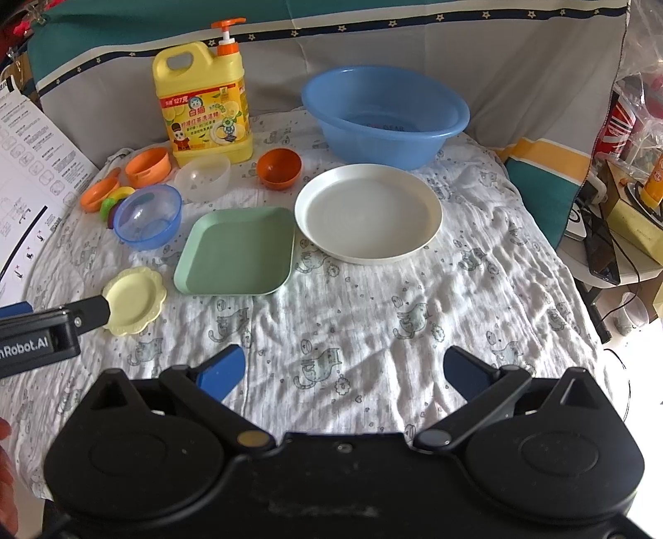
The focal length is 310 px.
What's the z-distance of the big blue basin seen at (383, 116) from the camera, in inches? 22.4in
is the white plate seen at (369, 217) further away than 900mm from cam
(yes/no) no
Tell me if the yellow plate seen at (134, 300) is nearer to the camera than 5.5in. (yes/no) no
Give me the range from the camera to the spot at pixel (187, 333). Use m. 0.294m
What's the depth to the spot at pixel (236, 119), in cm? 43.6cm
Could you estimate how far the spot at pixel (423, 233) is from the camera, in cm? 38.1cm
